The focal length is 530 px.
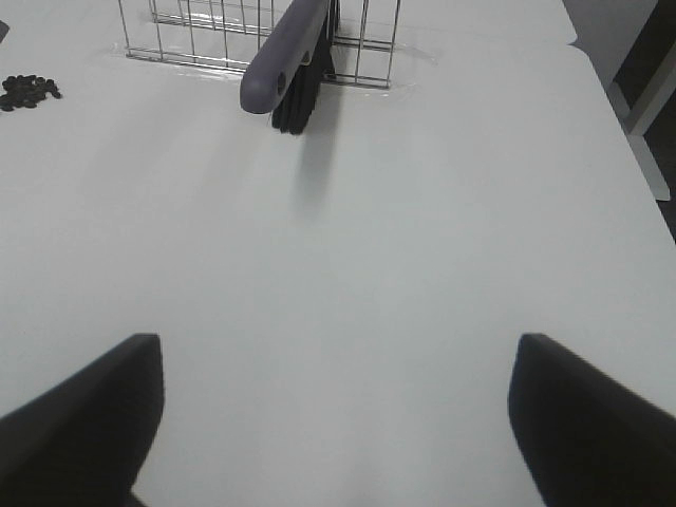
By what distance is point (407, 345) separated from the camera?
0.384 m

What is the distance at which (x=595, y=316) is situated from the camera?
1.365ft

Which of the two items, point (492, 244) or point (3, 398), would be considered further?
point (492, 244)

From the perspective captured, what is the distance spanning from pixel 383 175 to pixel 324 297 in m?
0.152

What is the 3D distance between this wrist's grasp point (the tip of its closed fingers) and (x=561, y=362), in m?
0.047

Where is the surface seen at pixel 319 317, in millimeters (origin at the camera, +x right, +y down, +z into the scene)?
(-14, 62, 394)

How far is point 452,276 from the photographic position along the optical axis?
43.1cm

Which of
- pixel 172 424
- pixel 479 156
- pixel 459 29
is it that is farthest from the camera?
pixel 459 29

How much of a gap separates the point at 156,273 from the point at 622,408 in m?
0.373

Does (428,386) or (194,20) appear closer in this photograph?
(428,386)

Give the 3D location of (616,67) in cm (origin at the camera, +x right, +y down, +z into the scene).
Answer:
(63.1, -38.1, 121.1)

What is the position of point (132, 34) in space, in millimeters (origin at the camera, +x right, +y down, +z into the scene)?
(-240, -235, 623)

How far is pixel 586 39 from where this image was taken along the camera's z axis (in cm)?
116.5

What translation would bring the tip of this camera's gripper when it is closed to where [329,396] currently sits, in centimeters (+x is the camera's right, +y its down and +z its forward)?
(-0.6, 7.7, 23.4)

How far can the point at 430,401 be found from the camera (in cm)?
35.8

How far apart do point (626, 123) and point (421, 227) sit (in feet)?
4.949

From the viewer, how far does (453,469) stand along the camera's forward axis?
1.082 feet

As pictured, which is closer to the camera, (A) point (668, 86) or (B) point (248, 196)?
(B) point (248, 196)

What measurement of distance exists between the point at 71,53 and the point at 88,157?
177 mm

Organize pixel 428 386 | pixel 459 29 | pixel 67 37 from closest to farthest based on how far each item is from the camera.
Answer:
1. pixel 428 386
2. pixel 67 37
3. pixel 459 29

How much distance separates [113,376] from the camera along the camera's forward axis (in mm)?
95

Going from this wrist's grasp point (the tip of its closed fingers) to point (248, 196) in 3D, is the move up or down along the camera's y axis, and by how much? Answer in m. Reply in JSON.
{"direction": "up", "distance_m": 0.065}

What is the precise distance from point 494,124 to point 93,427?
21.57 inches

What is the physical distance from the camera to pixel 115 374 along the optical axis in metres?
0.095

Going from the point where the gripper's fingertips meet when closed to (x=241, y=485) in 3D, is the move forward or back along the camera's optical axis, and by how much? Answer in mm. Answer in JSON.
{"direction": "forward", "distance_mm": 195}

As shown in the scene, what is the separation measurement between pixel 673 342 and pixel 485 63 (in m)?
0.386

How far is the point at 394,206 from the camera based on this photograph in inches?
18.80
